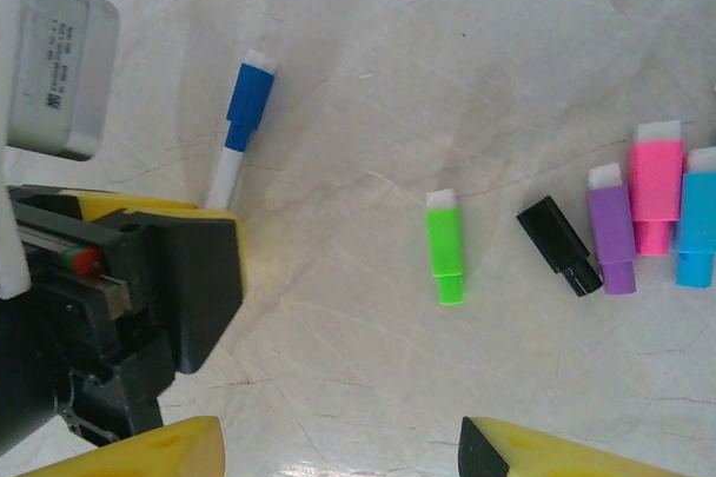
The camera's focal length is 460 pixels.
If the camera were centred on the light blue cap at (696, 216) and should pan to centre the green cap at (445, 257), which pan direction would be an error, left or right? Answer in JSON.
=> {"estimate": "right"}
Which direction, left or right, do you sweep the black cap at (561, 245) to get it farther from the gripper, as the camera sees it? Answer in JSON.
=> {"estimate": "right"}
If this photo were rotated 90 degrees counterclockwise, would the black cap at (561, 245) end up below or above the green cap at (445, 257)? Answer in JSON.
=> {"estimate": "above"}
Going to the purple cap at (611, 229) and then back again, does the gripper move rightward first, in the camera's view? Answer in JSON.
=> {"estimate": "yes"}
